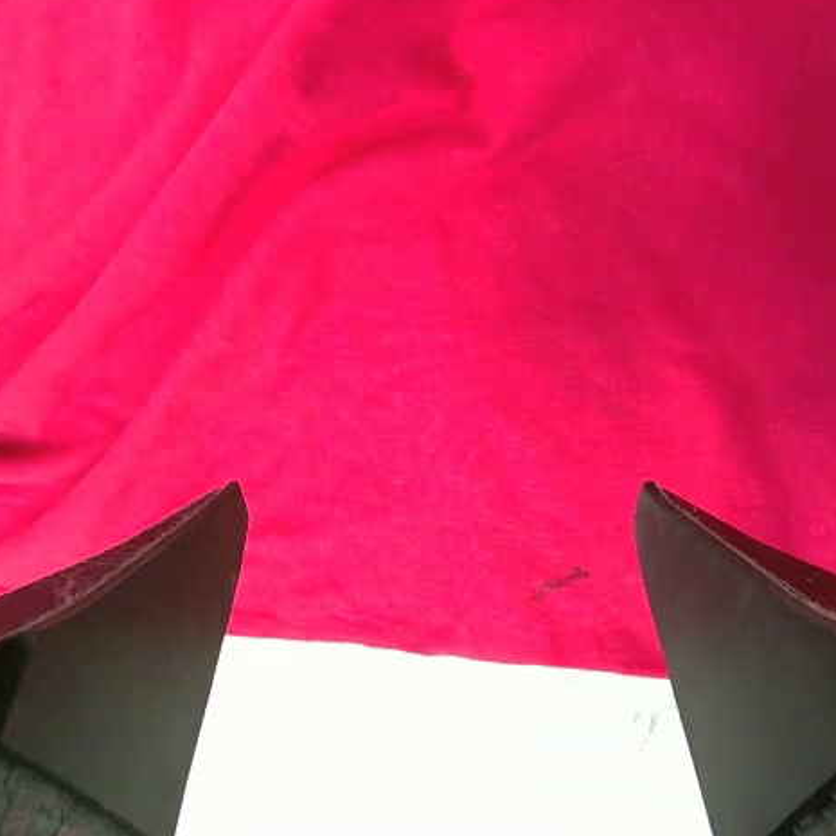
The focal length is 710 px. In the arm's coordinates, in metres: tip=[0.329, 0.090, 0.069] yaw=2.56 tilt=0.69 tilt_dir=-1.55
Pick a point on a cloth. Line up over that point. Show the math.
Cloth: pixel (443, 261)
Spot straight below the gripper: (525, 424)
Offset right in the picture ≈ -0.024 m
Offset up in the picture ≈ 0.044 m
Picture right, in the arm's axes = (cos(yaw), sin(yaw)) = (cos(2.56), sin(2.56)) = (-0.836, 0.549)
Picture up, in the arm's axes = (-sin(yaw), cos(yaw)) = (-0.549, -0.836)
Move = offset right × picture right + offset up × picture up = -0.024 × (-0.836, 0.549) + 0.044 × (-0.549, -0.836) = (-0.004, -0.050) m
Target = tip + move = (0.329, 0.090) + (-0.004, -0.050) = (0.325, 0.040) m
Length of the move = √((-0.004)² + (-0.050)²) = 0.050 m
Already lined up (within 0.02 m)? 0.050 ≥ 0.02, so no
